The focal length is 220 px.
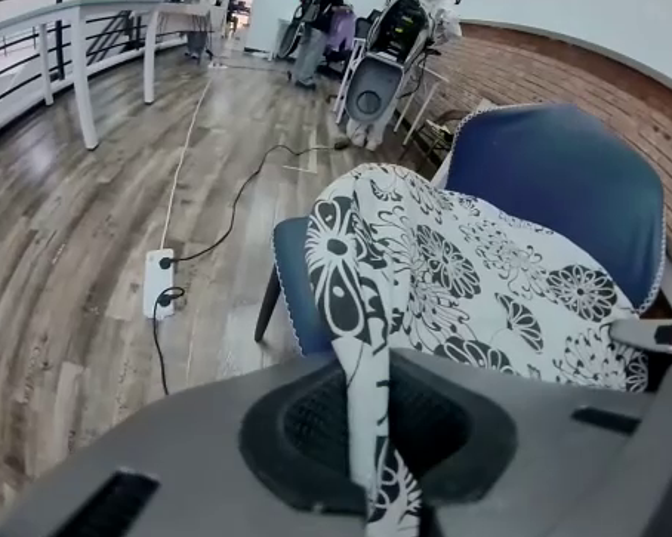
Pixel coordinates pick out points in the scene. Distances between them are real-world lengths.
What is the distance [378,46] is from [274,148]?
3.059ft

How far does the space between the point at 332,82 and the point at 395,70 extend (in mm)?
2454

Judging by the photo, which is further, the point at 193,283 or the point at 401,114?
the point at 401,114

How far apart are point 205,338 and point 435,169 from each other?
206.4 cm

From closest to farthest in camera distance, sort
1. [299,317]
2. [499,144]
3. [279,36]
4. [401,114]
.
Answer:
1. [299,317]
2. [499,144]
3. [401,114]
4. [279,36]

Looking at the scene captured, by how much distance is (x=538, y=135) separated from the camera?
26.9cm

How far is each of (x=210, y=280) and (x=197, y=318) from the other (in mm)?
130

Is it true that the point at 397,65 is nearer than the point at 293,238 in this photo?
No

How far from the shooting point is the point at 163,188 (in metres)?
0.81

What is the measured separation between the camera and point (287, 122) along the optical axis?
147.3 cm

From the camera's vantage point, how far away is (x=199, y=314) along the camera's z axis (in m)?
0.62

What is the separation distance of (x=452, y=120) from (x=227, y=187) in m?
1.65

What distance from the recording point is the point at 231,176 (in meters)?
0.97

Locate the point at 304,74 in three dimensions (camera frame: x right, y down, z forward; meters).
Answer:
(-0.451, -2.234, 2.048)

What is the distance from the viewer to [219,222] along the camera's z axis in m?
0.81

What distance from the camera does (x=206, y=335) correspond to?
23.39 inches

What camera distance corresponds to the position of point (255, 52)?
2.79m

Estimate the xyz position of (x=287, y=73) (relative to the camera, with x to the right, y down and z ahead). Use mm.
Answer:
(-768, -2668, 2417)

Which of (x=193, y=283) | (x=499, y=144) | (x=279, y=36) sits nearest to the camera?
(x=499, y=144)

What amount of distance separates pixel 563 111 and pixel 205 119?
1774 mm

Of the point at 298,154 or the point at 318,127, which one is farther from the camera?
the point at 318,127

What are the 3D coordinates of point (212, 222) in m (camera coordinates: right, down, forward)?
(-0.475, -0.163, 0.803)

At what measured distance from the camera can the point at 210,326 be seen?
2.002 ft
